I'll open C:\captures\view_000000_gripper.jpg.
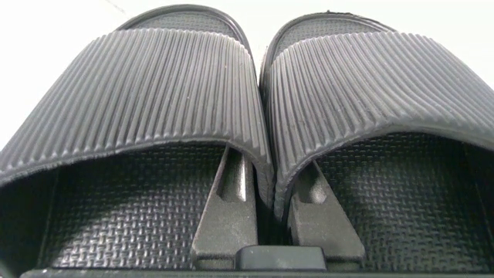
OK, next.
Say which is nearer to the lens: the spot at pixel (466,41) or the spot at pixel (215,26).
spot at pixel (215,26)
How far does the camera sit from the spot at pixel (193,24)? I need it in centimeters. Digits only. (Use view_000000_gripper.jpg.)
13.1
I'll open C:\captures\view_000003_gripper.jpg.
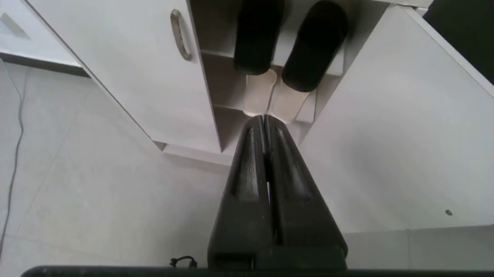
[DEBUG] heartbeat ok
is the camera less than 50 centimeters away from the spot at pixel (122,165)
no
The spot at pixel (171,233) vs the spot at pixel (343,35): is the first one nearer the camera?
no
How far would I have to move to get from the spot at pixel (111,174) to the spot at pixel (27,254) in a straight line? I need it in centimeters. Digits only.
43.0
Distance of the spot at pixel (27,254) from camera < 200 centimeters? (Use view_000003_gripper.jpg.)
yes
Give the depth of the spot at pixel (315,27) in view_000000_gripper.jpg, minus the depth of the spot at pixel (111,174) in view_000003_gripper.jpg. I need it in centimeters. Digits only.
-92.7
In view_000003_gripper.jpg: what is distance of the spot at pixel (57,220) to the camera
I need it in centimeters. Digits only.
101.7
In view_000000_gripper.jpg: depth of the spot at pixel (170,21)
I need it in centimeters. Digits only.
13.1
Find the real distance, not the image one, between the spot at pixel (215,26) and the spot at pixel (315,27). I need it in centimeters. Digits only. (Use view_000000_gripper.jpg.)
5.3
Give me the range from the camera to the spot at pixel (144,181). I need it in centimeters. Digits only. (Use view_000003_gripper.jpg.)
104.1
